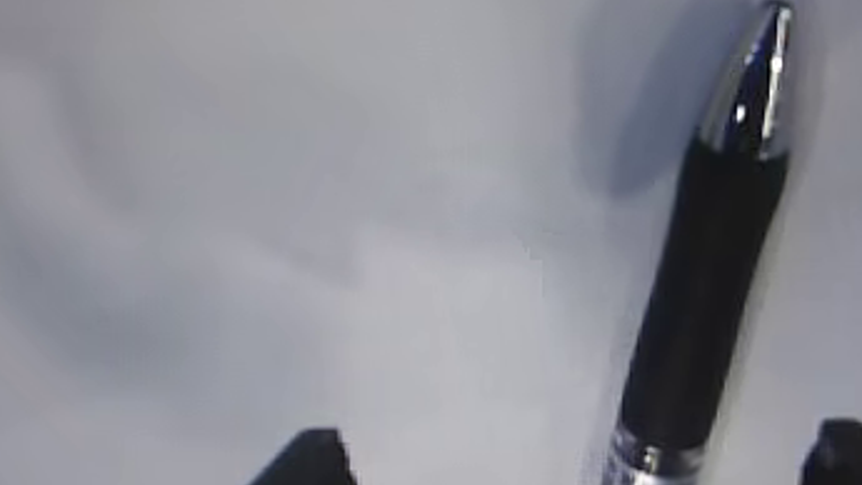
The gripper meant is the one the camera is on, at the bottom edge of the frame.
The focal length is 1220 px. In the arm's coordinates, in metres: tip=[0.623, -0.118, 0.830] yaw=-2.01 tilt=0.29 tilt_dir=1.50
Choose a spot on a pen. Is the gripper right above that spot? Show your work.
Pen: at (680, 428)
Spot straight below the gripper: (636, 275)
Gap right in the picture ~ 0.008 m
Gap up in the picture ~ -0.013 m
Picture right, in the arm's axes = (cos(yaw), sin(yaw)) = (cos(-2.01), sin(-2.01)) = (-0.425, -0.905)
Picture up, in the arm's axes = (-sin(yaw), cos(yaw)) = (0.905, -0.425)
Move = gap right * picture right + gap up * picture up = 0.008 * (-0.425, -0.905) + (-0.013) * (0.905, -0.425) = (-0.015, -0.002) m
New position = tip + move = (0.623, -0.118) + (-0.015, -0.002) = (0.608, -0.120) m
Distance to move = sqrt((-0.015)**2 + (-0.002)**2) = 0.015 m
Lined up (within 0.02 m)? 0.015 < 0.02, so yes
